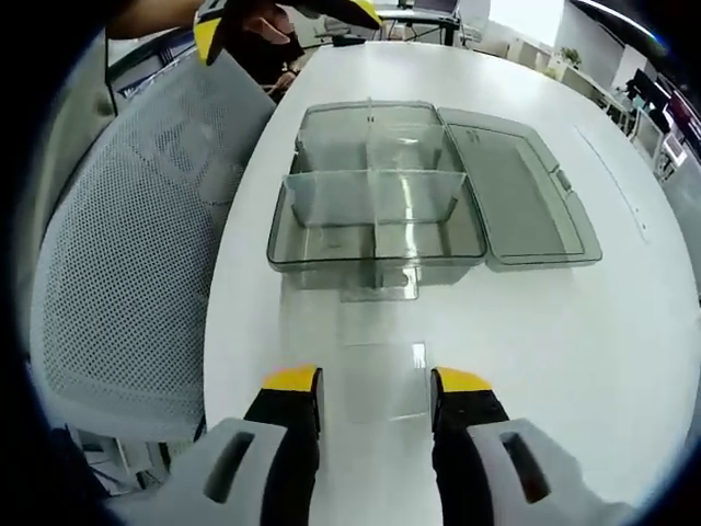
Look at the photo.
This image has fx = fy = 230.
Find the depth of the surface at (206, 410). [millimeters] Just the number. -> 118
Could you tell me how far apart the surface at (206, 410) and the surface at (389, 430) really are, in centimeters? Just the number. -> 13.6
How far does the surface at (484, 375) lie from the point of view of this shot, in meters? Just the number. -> 0.125
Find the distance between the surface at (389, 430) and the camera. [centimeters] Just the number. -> 11.6
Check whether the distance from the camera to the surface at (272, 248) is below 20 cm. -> Yes.
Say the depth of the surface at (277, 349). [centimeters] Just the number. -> 13.9
